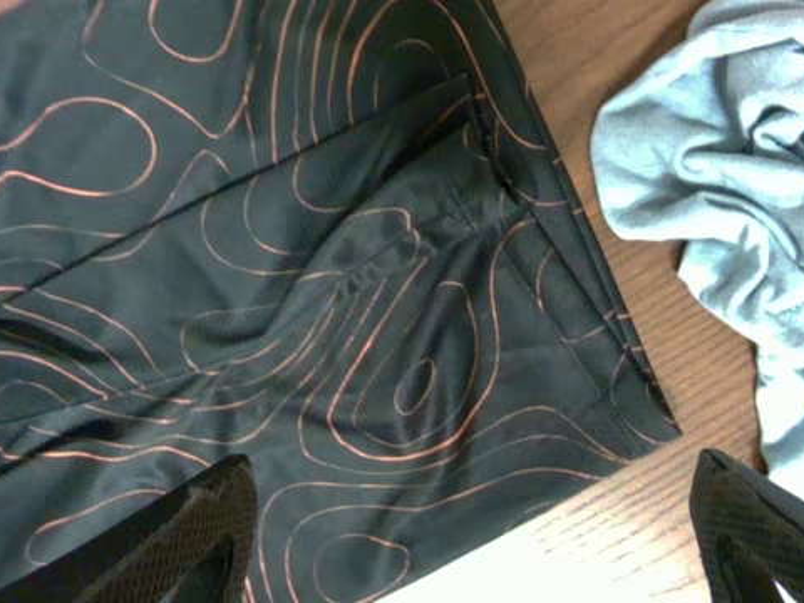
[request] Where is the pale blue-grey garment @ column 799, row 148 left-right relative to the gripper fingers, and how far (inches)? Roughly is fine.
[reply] From here, 5 in to the right.
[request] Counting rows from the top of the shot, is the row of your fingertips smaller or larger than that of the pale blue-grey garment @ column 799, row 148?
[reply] The row number is larger for the fingertips.
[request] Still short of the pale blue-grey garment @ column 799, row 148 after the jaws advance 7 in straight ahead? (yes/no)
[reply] No.
